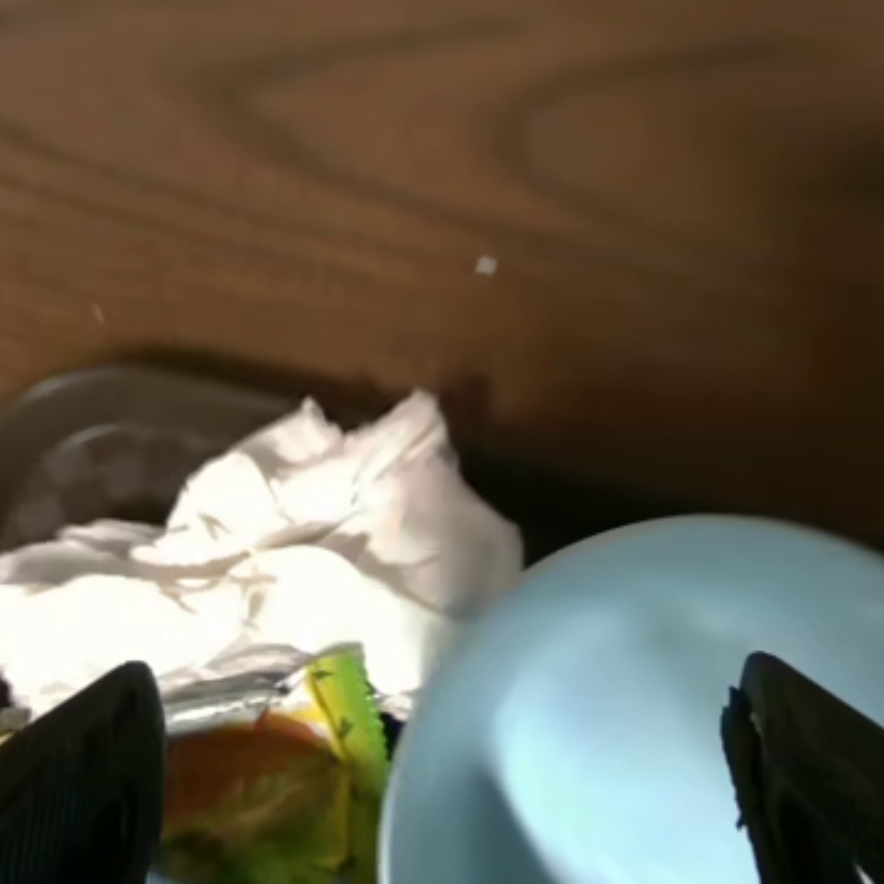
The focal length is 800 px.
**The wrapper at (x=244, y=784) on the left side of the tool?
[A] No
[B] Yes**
[B]

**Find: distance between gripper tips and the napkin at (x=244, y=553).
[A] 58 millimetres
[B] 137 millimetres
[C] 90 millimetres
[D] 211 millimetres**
[C]

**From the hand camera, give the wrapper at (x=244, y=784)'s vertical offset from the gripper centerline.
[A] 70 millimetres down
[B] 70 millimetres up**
[A]

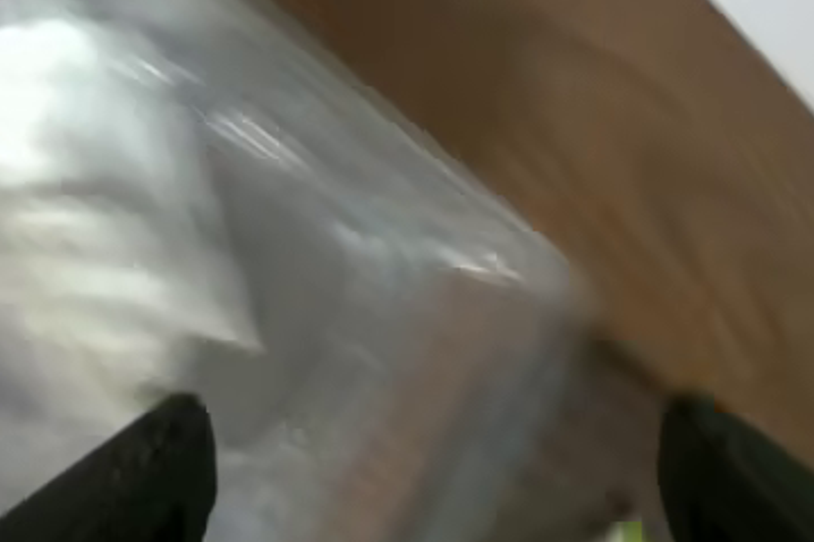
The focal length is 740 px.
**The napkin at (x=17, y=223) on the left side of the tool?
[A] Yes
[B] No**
[A]

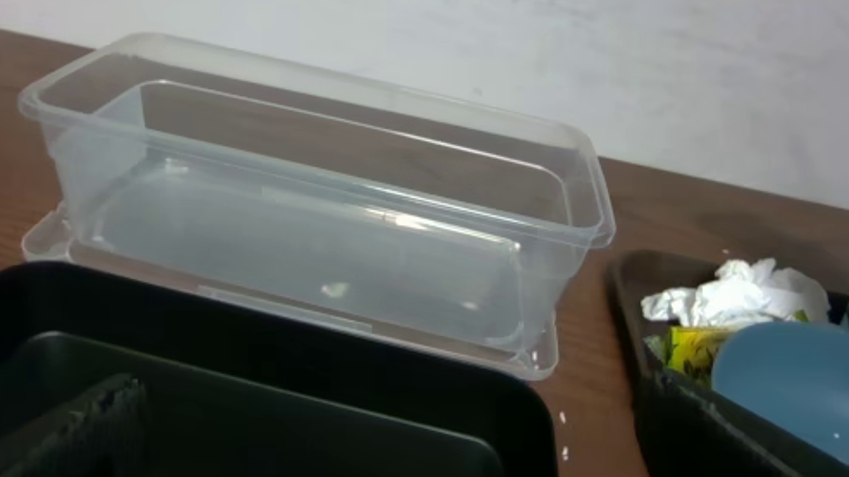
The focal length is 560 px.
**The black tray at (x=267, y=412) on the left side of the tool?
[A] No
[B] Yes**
[B]

